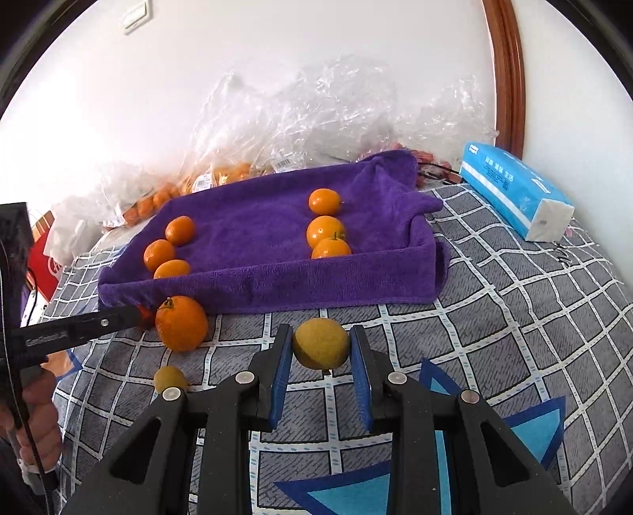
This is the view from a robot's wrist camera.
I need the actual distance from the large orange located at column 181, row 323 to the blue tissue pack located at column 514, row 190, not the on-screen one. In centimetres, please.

33.4 cm

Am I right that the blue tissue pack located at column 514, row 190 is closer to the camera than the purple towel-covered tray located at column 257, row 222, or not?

yes

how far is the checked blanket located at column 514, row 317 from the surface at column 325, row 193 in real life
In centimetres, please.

21.8 cm

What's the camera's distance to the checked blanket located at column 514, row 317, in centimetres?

12.3 cm

